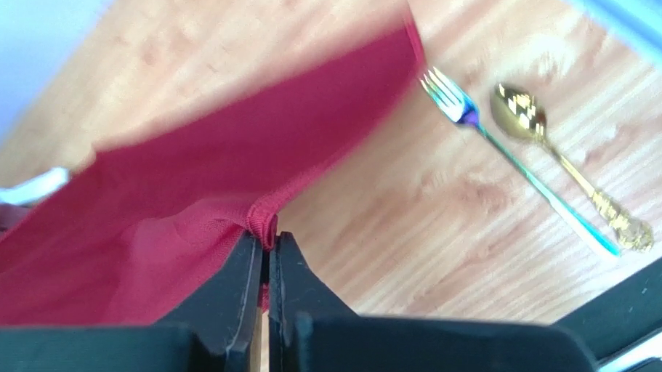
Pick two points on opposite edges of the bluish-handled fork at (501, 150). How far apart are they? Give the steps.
Actual span ≈ 21.4 cm
Opposite edges: (426, 75), (603, 252)
Span in the image = sqrt((603 - 426)^2 + (252 - 75)^2) = 250 px
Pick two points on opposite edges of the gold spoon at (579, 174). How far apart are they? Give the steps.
Actual span ≈ 17.1 cm
Opposite edges: (495, 90), (651, 246)
Span in the image = sqrt((651 - 495)^2 + (246 - 90)^2) = 221 px
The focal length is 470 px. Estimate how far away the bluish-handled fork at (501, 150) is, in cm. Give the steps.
Distance = focal length * actual span / span in the image = 470 * 21.4 / 250 = 40.2 cm
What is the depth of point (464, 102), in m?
0.433
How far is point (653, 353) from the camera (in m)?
0.336
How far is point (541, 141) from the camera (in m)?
0.397
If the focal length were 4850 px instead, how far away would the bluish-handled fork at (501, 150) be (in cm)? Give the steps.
Distance = focal length * actual span / span in the image = 4850 * 21.4 / 250 = 415.2 cm
